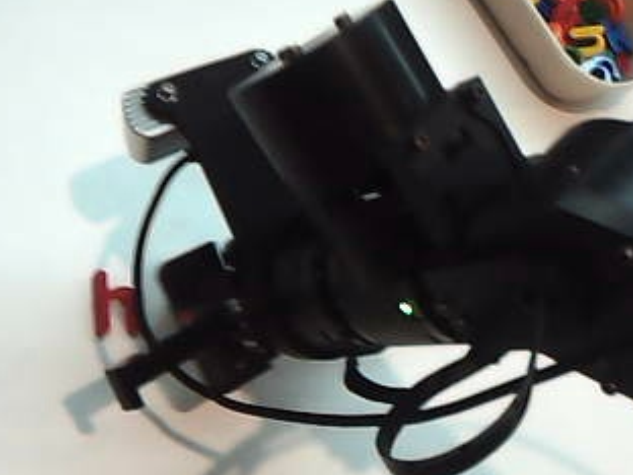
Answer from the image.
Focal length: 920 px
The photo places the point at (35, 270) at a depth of 0.460 metres.
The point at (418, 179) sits 0.268 metres from the camera.
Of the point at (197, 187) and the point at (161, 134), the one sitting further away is the point at (197, 187).
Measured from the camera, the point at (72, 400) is 0.440 metres away.
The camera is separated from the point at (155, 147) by 0.386 metres.
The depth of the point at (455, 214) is 0.270 metres.
